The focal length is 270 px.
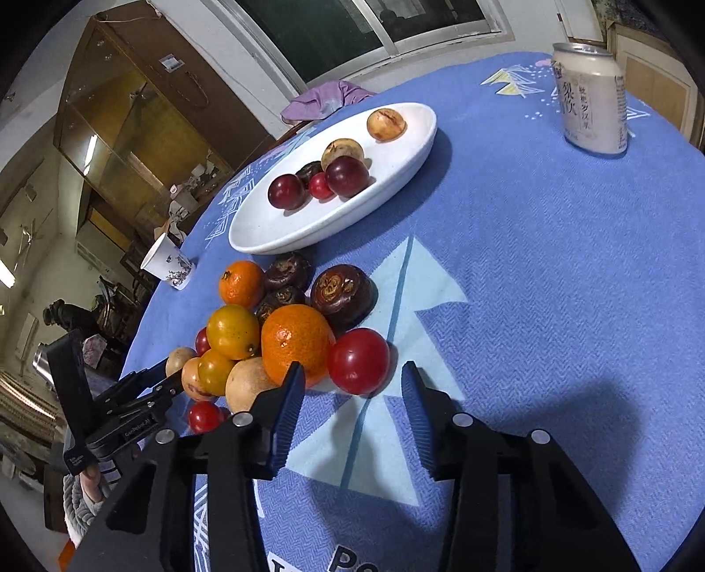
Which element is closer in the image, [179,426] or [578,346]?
[578,346]

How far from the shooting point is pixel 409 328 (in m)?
0.146

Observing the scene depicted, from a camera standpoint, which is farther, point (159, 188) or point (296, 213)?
point (159, 188)

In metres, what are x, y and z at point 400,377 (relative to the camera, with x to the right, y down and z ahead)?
(0.024, 0.039, 0.133)

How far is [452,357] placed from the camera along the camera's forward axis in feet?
0.408

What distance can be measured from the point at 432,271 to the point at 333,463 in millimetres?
123

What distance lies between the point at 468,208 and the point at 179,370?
0.276 m

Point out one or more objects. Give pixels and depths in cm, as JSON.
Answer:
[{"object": "orange", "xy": [295, 339], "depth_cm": 13.3}, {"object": "red tomato", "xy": [358, 361], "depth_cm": 12.2}]

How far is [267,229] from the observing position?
0.288 m

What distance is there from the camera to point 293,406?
0.096m

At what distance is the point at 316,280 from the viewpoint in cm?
17.5

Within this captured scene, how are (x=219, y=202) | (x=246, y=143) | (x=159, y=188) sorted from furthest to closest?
(x=159, y=188) > (x=246, y=143) > (x=219, y=202)

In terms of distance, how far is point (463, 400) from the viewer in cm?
11.0

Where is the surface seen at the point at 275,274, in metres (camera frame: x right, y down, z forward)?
(-0.061, -0.020, 0.205)

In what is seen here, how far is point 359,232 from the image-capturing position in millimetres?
214

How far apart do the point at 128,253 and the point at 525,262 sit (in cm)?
214.9

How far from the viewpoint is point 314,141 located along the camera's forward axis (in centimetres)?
34.2

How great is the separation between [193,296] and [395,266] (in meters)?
0.307
